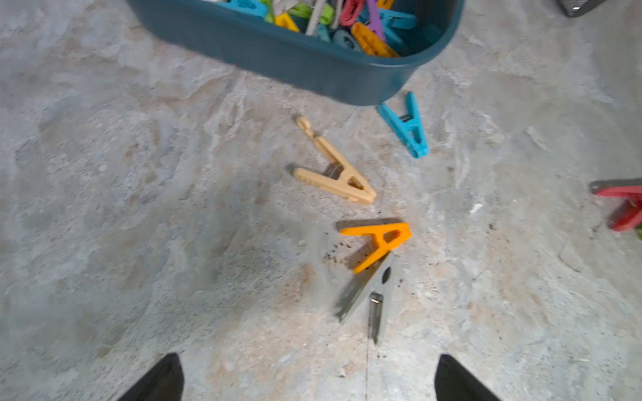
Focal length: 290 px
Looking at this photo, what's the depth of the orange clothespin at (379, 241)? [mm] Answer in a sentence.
The orange clothespin at (379, 241) sits 202 mm from the camera.
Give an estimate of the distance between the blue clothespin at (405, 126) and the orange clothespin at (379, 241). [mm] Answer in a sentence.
The blue clothespin at (405, 126) and the orange clothespin at (379, 241) are 84 mm apart.
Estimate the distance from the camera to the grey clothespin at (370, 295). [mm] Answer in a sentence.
The grey clothespin at (370, 295) lies at roughly 197 mm from the camera.
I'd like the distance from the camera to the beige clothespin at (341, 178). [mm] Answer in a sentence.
The depth of the beige clothespin at (341, 178) is 204 mm.
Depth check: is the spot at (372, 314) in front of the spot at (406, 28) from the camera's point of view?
yes
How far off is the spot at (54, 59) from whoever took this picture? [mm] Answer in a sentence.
Relative to the camera, the spot at (54, 59) sits at a depth of 211 mm.
